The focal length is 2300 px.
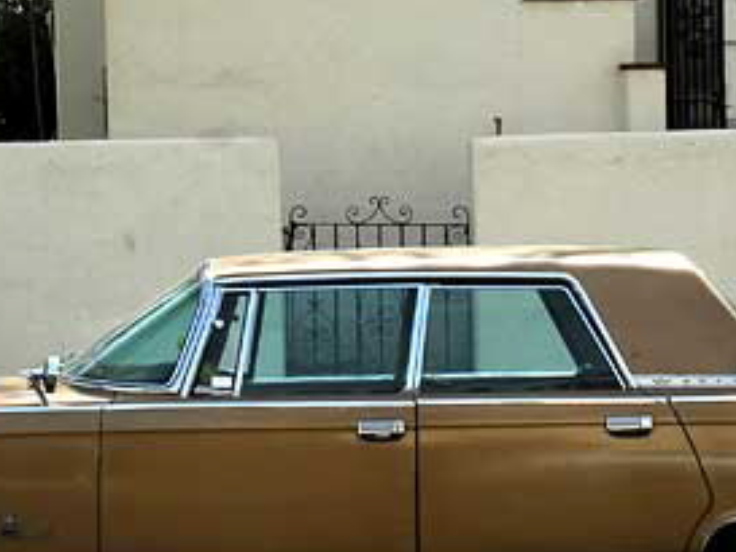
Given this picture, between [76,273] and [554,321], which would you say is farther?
[76,273]

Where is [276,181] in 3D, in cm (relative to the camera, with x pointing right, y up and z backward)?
(-55, 56, -1367)

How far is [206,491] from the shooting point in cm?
810

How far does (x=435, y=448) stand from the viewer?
8121 millimetres

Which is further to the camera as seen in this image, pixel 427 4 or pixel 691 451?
pixel 427 4

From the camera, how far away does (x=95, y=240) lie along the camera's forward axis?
44.9 ft

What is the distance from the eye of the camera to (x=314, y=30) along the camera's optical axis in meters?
16.1

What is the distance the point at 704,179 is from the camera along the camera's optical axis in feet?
45.9

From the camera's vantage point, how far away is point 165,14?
52.7 ft

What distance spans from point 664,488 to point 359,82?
8.31 meters

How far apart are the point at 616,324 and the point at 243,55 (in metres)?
8.14

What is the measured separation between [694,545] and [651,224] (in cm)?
604

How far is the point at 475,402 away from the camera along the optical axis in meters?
8.18

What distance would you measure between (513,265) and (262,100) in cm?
781

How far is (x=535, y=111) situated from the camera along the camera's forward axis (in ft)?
52.8

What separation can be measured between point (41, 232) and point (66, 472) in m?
5.72

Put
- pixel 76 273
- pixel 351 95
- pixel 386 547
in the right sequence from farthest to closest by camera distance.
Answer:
pixel 351 95 > pixel 76 273 > pixel 386 547

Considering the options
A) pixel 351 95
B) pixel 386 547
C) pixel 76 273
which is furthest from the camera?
pixel 351 95

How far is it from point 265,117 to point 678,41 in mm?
3381

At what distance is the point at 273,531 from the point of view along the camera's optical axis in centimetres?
810

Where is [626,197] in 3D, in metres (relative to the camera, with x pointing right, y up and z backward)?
(1.58, 0.48, -13.97)

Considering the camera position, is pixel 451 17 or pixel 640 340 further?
pixel 451 17

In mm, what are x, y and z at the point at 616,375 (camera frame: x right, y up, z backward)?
(893, -359, -8265)
